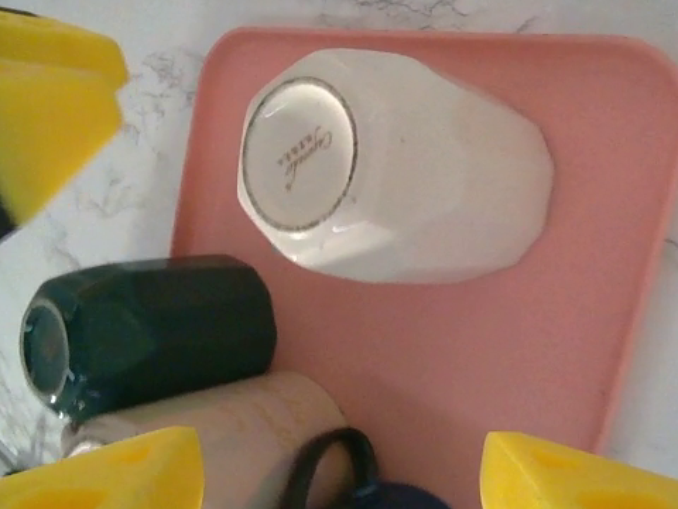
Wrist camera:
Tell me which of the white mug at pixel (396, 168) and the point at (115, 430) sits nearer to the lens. the white mug at pixel (396, 168)
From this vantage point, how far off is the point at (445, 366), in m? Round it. 0.26 m
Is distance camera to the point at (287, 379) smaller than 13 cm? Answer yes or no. no
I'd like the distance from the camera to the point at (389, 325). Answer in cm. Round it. 28 cm
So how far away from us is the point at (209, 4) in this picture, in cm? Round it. 36 cm
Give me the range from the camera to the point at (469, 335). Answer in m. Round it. 0.25 m
